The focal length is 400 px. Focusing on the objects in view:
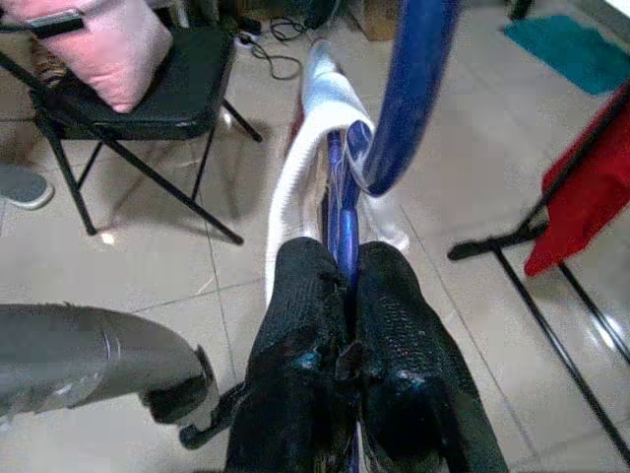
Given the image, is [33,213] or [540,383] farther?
[33,213]

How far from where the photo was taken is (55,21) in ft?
2.165

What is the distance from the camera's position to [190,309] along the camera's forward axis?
0.962m

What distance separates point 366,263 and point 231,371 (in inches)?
34.56

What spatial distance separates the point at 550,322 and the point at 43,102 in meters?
1.170

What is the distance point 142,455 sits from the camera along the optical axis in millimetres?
794

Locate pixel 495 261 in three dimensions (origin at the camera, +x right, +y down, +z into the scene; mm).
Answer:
(455, 71, 1004)

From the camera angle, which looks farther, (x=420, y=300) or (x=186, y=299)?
(x=186, y=299)

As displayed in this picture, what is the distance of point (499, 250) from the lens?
100.8cm

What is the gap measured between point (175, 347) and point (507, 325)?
744 mm

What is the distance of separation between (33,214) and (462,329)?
1175 millimetres

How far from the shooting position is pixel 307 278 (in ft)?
0.250

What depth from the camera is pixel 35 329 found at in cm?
33.9

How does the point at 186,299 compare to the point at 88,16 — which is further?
the point at 186,299

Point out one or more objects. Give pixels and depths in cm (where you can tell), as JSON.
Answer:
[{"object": "black folding chair", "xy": [149, 100], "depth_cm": 82.6}, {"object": "hanger", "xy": [341, 212]}]

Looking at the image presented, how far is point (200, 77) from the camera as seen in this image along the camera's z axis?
0.877 m

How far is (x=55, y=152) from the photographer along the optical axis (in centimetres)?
84.3

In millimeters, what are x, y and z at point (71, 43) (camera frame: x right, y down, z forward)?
(-428, -333, 696)
